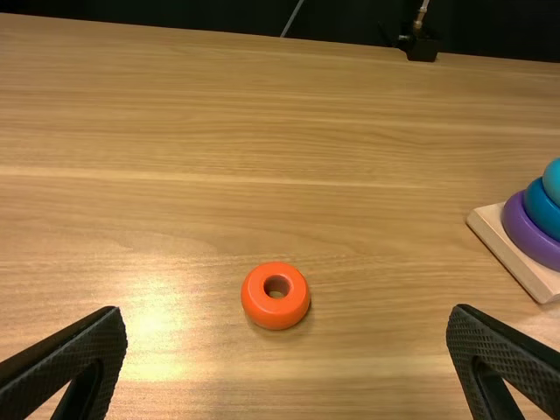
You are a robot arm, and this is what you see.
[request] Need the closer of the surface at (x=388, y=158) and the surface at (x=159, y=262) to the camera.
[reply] the surface at (x=159, y=262)
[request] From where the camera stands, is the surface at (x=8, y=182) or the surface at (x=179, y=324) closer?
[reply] the surface at (x=179, y=324)
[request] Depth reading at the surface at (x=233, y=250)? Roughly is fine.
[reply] 25 centimeters
